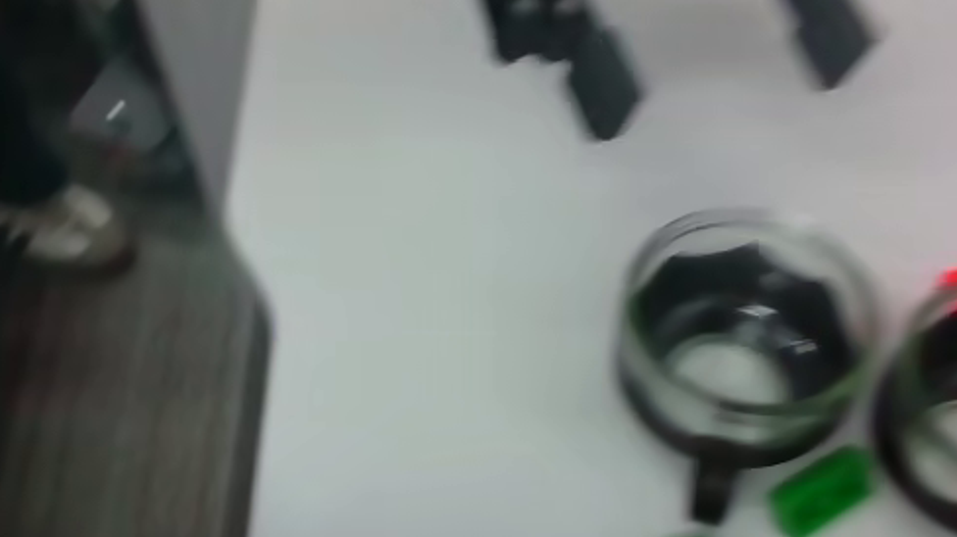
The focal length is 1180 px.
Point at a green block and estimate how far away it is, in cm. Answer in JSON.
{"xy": [828, 487], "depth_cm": 37.5}
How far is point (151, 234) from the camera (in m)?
1.47
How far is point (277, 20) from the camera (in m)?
0.51
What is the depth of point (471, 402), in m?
0.40
